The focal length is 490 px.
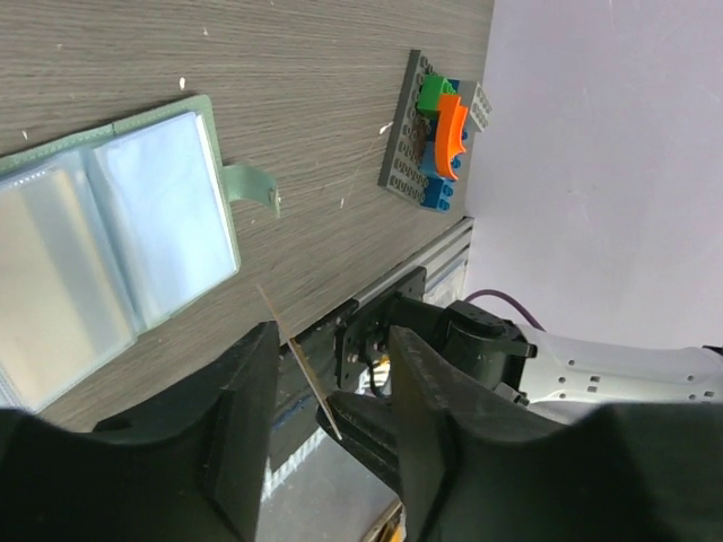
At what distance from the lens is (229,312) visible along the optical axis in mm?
310

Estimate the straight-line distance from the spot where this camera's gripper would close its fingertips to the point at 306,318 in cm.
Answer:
25.3

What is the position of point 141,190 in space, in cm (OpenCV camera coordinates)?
(-9.8, -3.6, 21.3)

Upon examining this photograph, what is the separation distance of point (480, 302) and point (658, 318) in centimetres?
24.9

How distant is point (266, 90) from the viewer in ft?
0.950

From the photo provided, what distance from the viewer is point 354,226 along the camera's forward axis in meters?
0.433

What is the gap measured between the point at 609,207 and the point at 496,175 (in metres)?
0.158

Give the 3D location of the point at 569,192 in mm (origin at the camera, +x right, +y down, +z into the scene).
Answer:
(289, -109, 691)

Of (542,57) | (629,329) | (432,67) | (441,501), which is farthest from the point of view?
(629,329)

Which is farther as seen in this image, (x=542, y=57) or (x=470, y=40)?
(x=542, y=57)

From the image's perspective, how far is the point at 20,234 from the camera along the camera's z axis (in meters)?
0.176

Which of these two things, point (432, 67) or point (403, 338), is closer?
point (403, 338)

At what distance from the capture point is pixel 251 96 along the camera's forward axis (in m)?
0.279

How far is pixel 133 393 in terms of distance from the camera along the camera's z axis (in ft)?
0.837

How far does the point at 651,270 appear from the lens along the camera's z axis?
67.4cm

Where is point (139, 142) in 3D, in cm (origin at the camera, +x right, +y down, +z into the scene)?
(-9.7, -5.6, 20.9)

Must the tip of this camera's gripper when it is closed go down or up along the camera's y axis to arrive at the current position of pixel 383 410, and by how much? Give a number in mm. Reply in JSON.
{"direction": "down", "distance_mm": 38}

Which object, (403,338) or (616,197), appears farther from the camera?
(616,197)

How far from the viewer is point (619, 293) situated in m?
0.704

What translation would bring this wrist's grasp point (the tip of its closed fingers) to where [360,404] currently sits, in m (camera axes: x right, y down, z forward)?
(0.009, 0.035, 0.046)

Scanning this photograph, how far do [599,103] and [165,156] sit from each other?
0.595 m

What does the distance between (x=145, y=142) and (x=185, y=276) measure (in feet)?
0.238

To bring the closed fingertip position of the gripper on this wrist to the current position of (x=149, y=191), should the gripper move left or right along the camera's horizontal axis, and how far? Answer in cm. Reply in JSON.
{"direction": "left", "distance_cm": 8.6}

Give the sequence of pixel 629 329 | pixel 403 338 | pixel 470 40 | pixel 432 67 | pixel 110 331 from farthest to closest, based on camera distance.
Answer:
pixel 629 329
pixel 470 40
pixel 432 67
pixel 110 331
pixel 403 338

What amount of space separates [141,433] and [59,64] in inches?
7.03

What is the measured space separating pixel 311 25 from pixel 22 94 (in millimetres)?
191

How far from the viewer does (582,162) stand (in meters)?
0.669
